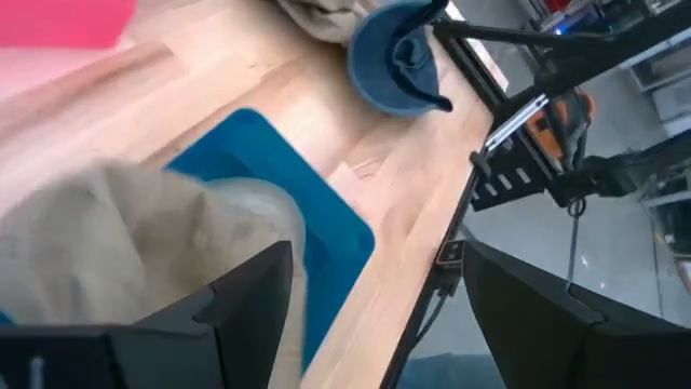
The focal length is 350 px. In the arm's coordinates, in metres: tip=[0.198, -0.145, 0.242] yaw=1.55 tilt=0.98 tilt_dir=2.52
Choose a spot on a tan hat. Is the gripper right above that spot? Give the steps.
Tan hat: pixel (130, 249)
Where the gripper would land: (164, 314)
Offset right in the image ≈ -0.050 m
Offset up in the image ≈ 0.022 m
Image right, in the arm's axes = (cos(yaw), sin(yaw)) = (cos(1.55), sin(1.55)) = (0.021, 1.000)
Image up, in the arm's axes = (-sin(yaw), cos(yaw)) = (-1.000, 0.021)
Move = offset right * image right + offset up * image up = -0.050 * (0.021, 1.000) + 0.022 * (-1.000, 0.021) = (-0.023, -0.050) m
Target = tip + move = (0.198, -0.145) + (-0.023, -0.050) = (0.175, -0.195) m
Distance to move = sqrt((-0.023)^2 + (-0.050)^2) = 0.055 m
Lined up (within 0.02 m)? 0.055 >= 0.02, so no
